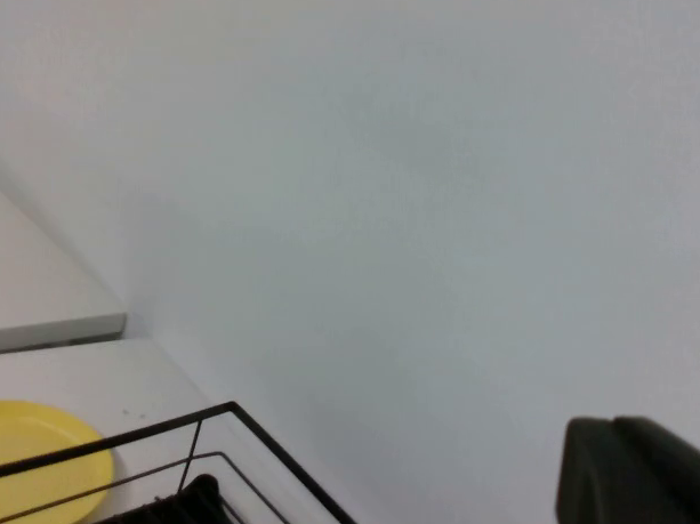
Prompt: Point 534,319 — depth (cm)?
Response: About 53.7 centimetres

Prompt: Could you work out the distance between the white ledge at pixel 35,301 and point 249,499 (cm)?
Response: About 37.1 centimetres

Prompt: which of the plate at pixel 35,435 and the white ledge at pixel 35,301 does the camera see from farther away
Response: The white ledge

Prompt: Distance of point 322,362 from the lens (cm)?
Response: About 69.8 centimetres

